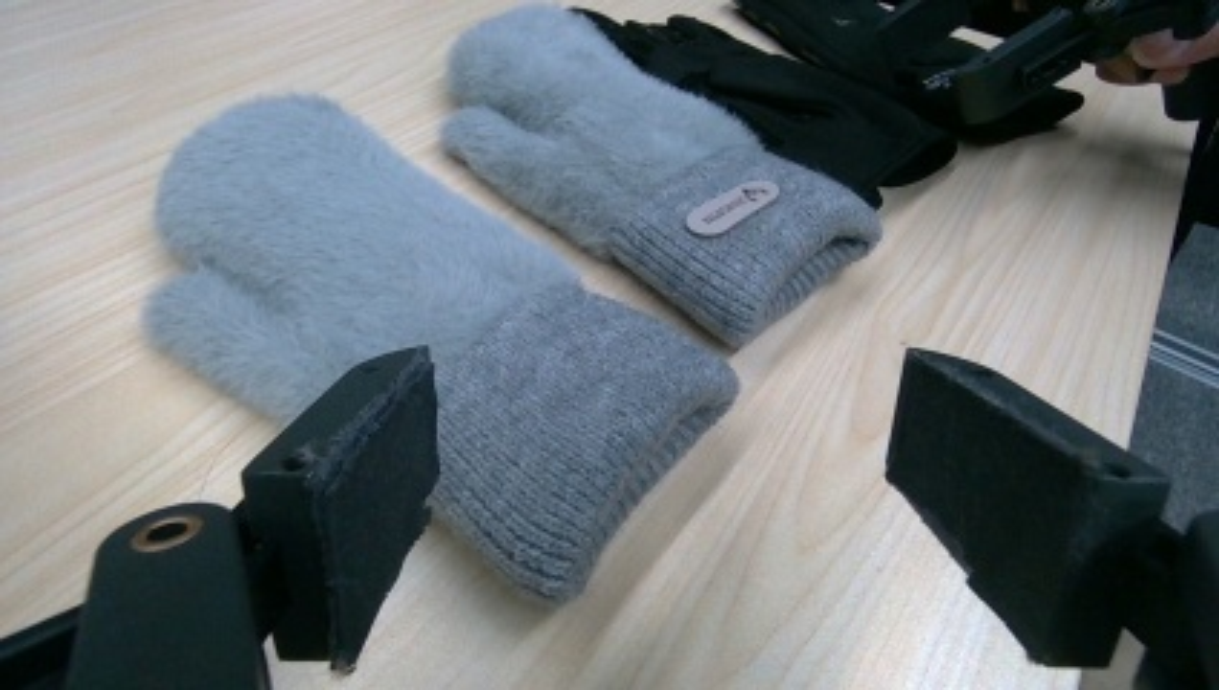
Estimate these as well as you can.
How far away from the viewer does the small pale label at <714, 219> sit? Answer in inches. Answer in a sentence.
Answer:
It's about 8.2 inches away.
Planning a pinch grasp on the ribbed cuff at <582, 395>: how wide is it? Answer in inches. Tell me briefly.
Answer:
The ribbed cuff at <582, 395>: about 2.4 inches.
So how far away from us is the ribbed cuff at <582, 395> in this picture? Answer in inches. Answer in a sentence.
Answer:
It's 6.3 inches away.
